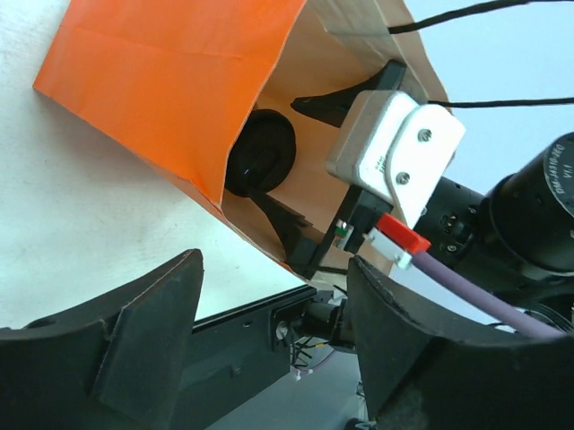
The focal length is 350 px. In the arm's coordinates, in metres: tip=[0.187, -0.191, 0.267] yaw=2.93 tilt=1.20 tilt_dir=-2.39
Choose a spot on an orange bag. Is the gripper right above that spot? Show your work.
Orange bag: pixel (170, 80)
Going straight down, the gripper lands at: (34, 234)
Offset right in the image ≈ -0.012 m (as if seen from straight overhead; perspective puts the point's pixel right of the landing spot)
Offset up in the image ≈ 0.083 m
Image right, in the arm's axes = (cos(yaw), sin(yaw)) = (cos(2.93), sin(2.93)) = (-0.978, 0.210)
Image up, in the arm's axes = (-sin(yaw), cos(yaw)) = (-0.210, -0.978)
Move = offset right × image right + offset up × image up = -0.012 × (-0.978, 0.210) + 0.083 × (-0.210, -0.978) = (-0.006, -0.084) m
Goal = tip + move = (0.187, -0.191) + (-0.006, -0.084) = (0.181, -0.275) m
Distance to move = √((-0.006)² + (-0.084)²) = 0.084 m
Lined up (within 0.02 m)? 0.084 ≥ 0.02, so no
